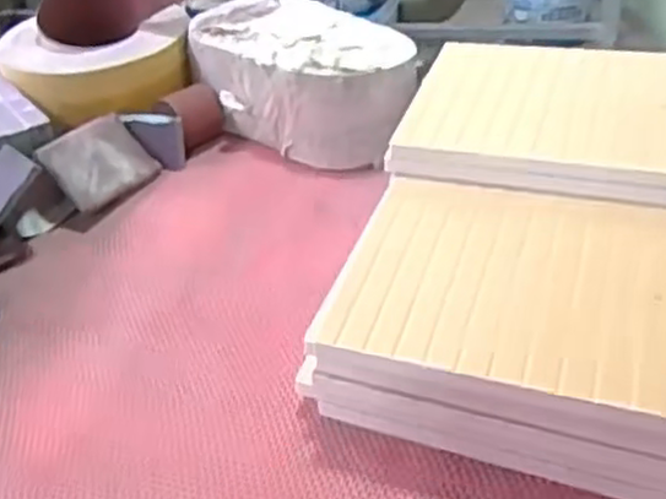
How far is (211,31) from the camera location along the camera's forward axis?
3.189 feet

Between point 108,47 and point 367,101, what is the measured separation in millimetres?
336

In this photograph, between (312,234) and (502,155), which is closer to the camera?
(502,155)

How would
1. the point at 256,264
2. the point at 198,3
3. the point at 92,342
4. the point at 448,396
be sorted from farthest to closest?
1. the point at 198,3
2. the point at 256,264
3. the point at 92,342
4. the point at 448,396

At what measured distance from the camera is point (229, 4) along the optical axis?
1.04 m

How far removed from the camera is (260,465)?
0.63 m

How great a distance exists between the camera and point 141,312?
74.0cm

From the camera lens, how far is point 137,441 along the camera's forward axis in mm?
642

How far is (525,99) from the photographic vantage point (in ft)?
2.64

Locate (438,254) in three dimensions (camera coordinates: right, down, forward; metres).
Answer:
(0.076, 0.003, 0.681)

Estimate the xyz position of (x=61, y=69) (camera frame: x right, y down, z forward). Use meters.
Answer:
(-0.308, -0.206, 0.931)

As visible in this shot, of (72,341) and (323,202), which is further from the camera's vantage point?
(323,202)

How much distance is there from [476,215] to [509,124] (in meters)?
0.10

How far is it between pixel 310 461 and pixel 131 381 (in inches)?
6.37

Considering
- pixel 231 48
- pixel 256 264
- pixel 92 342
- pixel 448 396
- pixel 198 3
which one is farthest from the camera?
pixel 198 3

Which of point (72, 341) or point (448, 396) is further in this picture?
point (72, 341)

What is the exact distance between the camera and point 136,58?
3.149ft

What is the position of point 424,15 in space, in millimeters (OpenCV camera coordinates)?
(283, -757, 2852)

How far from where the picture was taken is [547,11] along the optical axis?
100.35 inches

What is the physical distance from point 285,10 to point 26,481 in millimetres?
646

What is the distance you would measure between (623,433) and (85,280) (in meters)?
0.47

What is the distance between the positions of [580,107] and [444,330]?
283mm

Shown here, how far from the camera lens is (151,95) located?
3.281 ft
